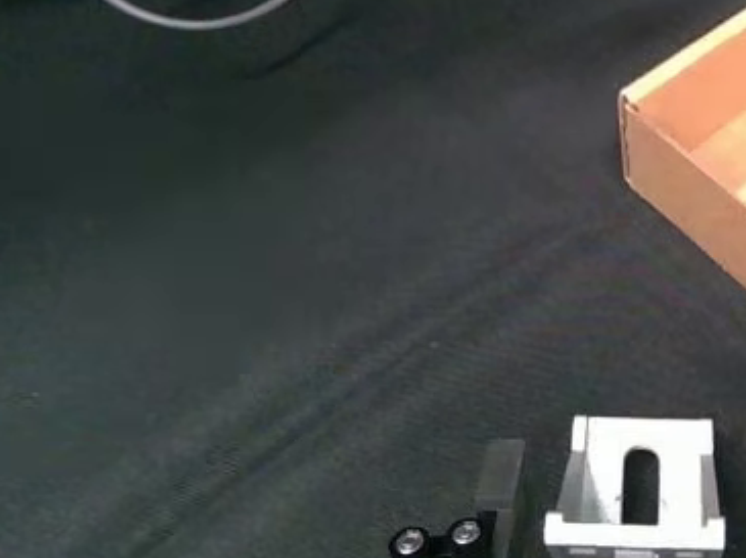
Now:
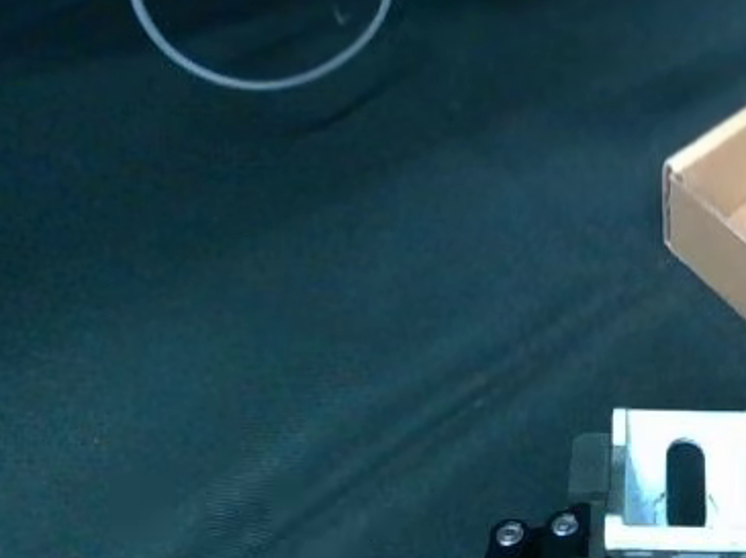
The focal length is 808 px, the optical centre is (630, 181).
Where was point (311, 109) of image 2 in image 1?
[259, 53]
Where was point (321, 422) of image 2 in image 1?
[270, 369]
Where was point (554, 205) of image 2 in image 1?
[512, 145]
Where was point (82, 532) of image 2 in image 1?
[19, 487]
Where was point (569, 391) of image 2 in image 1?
[526, 331]
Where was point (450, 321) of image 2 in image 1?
[403, 264]
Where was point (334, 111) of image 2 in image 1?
[282, 55]
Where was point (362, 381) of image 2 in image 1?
[312, 326]
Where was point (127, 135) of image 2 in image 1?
[65, 84]
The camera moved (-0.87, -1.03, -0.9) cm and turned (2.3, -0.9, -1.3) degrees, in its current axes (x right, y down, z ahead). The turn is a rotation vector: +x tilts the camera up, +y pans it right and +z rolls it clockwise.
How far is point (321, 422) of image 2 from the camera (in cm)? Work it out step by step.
In image 1: (270, 369)
Lens distortion: small
With the camera's turn undone = (270, 369) rotated by (-2.3, 0.9, 1.3) degrees = (277, 394)
Parallax in x = 277 - 321 = -44 px
Pixels from centre = 277 - 630 = -353 px
Depth = (focal length * move right - pixels from centre * move ahead) / parallax = (808 * (-0.87) - (-353) * (-0.9)) / (-44) = (-702.96 - 317.7) / (-44) = -1020.66 / (-44) = 23.2 cm
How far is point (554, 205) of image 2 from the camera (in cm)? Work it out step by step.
In image 1: (512, 145)
Lens distortion: small
With the camera's turn undone = (512, 145) rotated by (-2.3, 0.9, 1.3) degrees = (526, 175)
Parallax in y = 175 - 205 = -30 px
Pixels from centre = 175 - 181 = -6 px
Depth = (focal length * move down - pixels from centre * move ahead) / parallax = (808 * (-1.03) - (-6) * (-0.9)) / (-30) = (-832.24 - 5.4) / (-30) = -837.64 / (-30) = 27.9 cm
